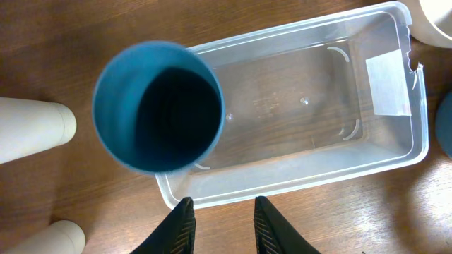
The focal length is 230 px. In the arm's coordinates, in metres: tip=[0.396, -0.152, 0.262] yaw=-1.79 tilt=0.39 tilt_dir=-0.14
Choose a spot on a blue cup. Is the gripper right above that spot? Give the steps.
Blue cup: at (159, 101)
Where the gripper would land: (231, 137)
Gap right in the image ≈ -0.085 m
Gap up in the image ≈ 0.052 m
Image right, in the arm's axes = (cos(yaw), sin(yaw)) = (cos(-1.79), sin(-1.79)) = (-0.217, -0.976)
Image up, in the arm's axes = (-sin(yaw), cos(yaw)) = (0.976, -0.217)
Move = gap right × image right + gap up × image up = -0.085 × (-0.217, -0.976) + 0.052 × (0.976, -0.217) = (0.069, 0.072) m
Goal = tip + move = (0.396, -0.152) + (0.069, 0.072) = (0.465, -0.080) m
Distance to move = √(0.069² + 0.072²) = 0.100 m
Lined up (within 0.02 m)? 0.100 ≥ 0.02, so no
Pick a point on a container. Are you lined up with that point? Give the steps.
Container: at (325, 121)
Where the gripper would land: (231, 137)
Gap right in the image ≈ 0.148 m
Gap up in the image ≈ 0.030 m
Image right, in the arm's axes = (cos(yaw), sin(yaw)) = (cos(-1.79), sin(-1.79)) = (-0.217, -0.976)
Image up, in the arm's axes = (-sin(yaw), cos(yaw)) = (0.976, -0.217)
Move = gap right × image right + gap up × image up = 0.148 × (-0.217, -0.976) + 0.030 × (0.976, -0.217) = (-0.003, -0.151) m
Goal = tip + move = (0.396, -0.152) + (-0.003, -0.151) = (0.393, -0.303) m
Distance to move = √((-0.003)² + (-0.151)²) = 0.151 m
Lined up (within 0.02 m)? 0.151 ≥ 0.02, so no
